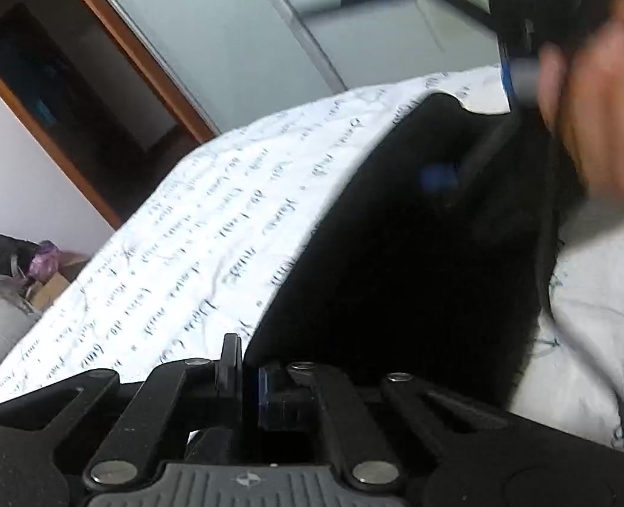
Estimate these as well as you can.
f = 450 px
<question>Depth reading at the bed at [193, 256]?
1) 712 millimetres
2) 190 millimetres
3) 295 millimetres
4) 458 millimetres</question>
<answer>4)</answer>
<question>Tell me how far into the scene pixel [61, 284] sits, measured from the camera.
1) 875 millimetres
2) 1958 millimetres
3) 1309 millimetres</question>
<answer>2)</answer>
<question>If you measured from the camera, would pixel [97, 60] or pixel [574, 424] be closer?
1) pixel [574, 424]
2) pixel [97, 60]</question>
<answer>1)</answer>
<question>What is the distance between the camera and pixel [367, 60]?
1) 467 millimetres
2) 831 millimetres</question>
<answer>2)</answer>
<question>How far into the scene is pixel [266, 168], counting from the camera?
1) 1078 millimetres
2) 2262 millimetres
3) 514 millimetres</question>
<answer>3)</answer>
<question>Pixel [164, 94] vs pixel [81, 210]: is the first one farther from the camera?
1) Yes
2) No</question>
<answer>2)</answer>
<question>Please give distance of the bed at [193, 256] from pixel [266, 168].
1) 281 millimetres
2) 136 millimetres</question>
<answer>2)</answer>
